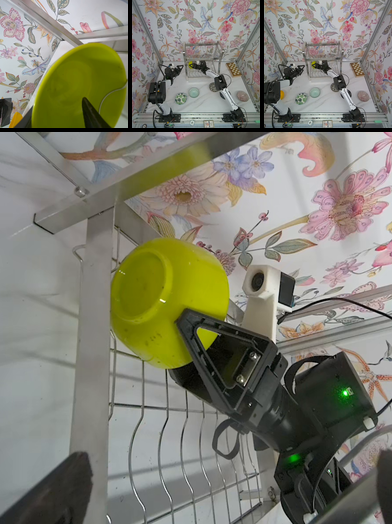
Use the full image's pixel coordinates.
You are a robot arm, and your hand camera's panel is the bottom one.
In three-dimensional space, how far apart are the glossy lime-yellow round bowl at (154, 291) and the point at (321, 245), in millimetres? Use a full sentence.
The point at (321, 245) lies at a distance from the glossy lime-yellow round bowl at (154, 291) of about 426mm.
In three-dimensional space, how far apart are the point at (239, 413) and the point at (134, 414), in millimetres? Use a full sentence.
The point at (134, 414) lies at a distance from the point at (239, 413) of about 131mm.
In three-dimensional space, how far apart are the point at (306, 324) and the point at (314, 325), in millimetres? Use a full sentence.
The point at (314, 325) lies at a distance from the point at (306, 324) of about 29mm.
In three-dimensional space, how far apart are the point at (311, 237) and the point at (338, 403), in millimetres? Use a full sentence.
The point at (338, 403) lies at a distance from the point at (311, 237) of about 332mm.
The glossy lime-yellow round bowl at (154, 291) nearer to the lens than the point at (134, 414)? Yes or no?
Yes
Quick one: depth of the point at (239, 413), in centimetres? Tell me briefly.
The camera is separated from the point at (239, 413) by 24.5cm.
